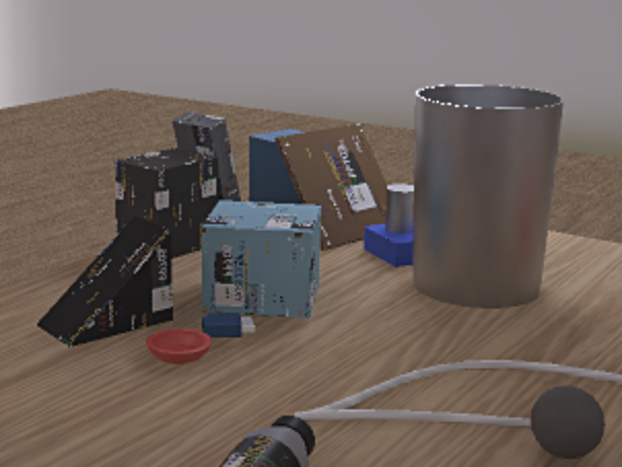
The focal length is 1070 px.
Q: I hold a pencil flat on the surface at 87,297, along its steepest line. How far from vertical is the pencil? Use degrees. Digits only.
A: 51
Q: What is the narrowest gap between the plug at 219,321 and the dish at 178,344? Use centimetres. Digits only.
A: 1.5
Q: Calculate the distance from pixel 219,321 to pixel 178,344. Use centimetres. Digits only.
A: 4.2
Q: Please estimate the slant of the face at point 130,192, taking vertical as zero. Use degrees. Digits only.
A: 0
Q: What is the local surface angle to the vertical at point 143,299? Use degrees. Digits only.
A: 0
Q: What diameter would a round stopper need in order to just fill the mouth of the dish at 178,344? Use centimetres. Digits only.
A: 4.3
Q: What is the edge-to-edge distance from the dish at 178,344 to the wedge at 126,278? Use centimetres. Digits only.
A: 3.8
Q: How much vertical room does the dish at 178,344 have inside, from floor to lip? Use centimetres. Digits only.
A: 0.9
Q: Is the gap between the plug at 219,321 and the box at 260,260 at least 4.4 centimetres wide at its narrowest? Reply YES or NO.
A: NO
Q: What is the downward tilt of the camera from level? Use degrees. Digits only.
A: 17
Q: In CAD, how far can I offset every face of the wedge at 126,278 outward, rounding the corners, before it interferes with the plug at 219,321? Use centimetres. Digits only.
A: 3.2
